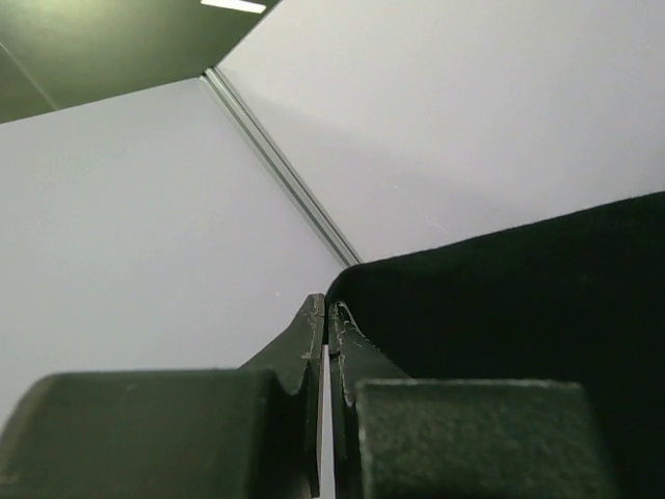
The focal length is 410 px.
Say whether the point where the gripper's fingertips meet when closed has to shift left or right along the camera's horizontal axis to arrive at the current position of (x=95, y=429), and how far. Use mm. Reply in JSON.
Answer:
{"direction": "left", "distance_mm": 17}

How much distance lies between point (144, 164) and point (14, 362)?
0.289 meters

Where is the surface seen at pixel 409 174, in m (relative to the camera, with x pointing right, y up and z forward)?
(0.132, 0.138, 0.705)

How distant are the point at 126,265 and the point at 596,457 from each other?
0.488 metres

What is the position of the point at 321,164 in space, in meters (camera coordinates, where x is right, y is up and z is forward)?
(-0.023, 0.161, 0.736)

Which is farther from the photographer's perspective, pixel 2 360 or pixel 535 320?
pixel 2 360

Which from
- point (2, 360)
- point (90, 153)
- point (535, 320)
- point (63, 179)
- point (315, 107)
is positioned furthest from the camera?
point (315, 107)

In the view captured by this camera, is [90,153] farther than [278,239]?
No

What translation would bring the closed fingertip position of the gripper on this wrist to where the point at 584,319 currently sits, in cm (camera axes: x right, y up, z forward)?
(12.6, -1.4, 5.0)

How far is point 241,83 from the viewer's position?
0.704 m

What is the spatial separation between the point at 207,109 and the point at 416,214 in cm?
40.7

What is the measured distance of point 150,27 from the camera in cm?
68.9

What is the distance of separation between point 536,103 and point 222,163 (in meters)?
0.494

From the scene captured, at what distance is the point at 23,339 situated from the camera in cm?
34.9

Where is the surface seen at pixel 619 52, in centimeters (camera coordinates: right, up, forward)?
(39.5, 27.8, 55.4)

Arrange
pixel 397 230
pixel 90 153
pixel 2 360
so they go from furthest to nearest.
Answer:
pixel 397 230
pixel 90 153
pixel 2 360

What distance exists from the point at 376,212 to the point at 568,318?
56.2 centimetres

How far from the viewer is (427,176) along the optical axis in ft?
2.291

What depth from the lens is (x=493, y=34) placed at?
0.581m

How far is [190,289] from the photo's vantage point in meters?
0.494

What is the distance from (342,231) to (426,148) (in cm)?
22.2

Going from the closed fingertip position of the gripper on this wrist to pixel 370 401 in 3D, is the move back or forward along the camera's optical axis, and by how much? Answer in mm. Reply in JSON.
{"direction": "back", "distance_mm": 115}

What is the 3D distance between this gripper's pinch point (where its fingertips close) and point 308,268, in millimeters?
535

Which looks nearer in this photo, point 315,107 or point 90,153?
point 90,153

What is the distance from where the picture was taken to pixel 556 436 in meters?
0.032

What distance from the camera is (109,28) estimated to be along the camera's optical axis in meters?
0.700

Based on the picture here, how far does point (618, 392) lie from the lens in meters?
0.197
